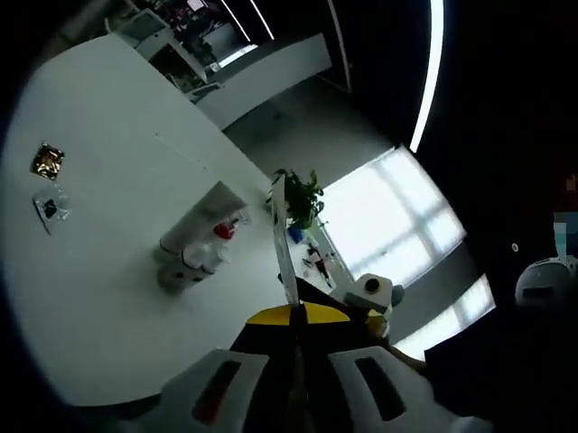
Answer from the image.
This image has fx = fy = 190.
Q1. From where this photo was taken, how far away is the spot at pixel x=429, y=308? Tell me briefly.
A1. Depth: 1.80 m.

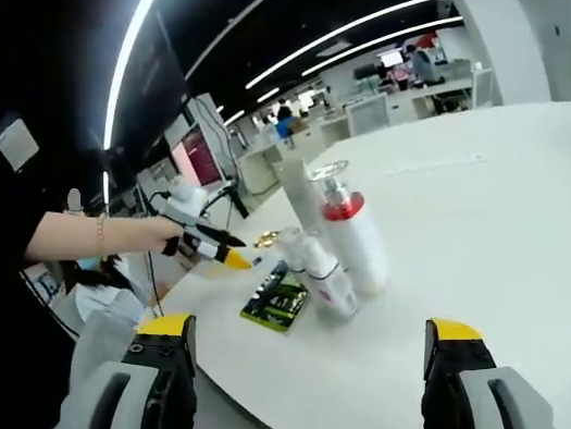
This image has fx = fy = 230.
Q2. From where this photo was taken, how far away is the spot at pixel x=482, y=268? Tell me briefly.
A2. Depth: 0.19 m.

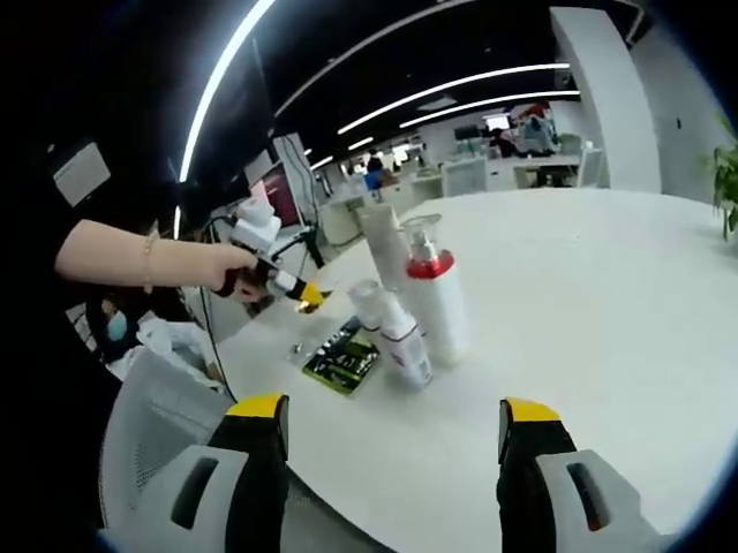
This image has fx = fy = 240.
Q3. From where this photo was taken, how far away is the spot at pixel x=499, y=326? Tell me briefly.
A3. Depth: 0.29 m.

